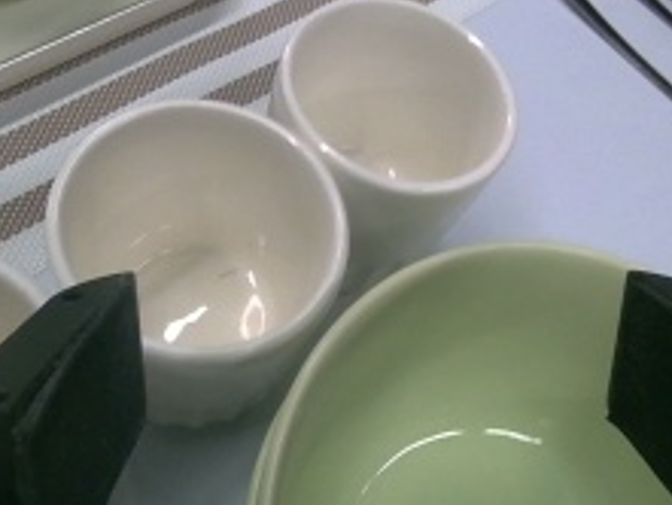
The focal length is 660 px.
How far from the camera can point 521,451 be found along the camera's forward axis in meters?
0.172

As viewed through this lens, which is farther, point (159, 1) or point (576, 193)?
point (576, 193)

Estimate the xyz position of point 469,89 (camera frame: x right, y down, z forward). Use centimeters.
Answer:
(3.7, -4.5, 18.6)

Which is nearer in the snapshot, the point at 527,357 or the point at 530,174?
the point at 527,357

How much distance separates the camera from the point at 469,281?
0.141 meters

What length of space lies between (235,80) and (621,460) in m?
0.176

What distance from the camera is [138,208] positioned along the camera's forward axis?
16.7cm

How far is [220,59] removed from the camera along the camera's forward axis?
245 mm

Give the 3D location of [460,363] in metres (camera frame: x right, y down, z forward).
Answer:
(0.030, 0.027, 0.159)

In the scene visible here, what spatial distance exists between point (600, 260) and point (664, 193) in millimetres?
149

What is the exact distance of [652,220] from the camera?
26.1 cm

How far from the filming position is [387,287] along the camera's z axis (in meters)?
0.126

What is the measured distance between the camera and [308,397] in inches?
4.41

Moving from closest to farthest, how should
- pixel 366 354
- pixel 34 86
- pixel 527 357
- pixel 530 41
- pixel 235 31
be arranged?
pixel 366 354
pixel 527 357
pixel 34 86
pixel 235 31
pixel 530 41

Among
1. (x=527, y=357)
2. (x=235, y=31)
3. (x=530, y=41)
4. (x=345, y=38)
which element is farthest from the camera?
(x=530, y=41)

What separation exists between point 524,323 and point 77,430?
109 mm

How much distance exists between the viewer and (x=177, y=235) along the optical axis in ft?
0.620

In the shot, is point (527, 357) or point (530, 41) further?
point (530, 41)

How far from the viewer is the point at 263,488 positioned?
10.0cm

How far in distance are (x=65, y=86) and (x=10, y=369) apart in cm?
17.8

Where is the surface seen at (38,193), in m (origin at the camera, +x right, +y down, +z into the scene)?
(-0.093, -0.019, 0.204)

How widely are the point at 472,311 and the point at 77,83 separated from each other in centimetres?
15.9

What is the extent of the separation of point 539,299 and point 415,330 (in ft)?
0.099
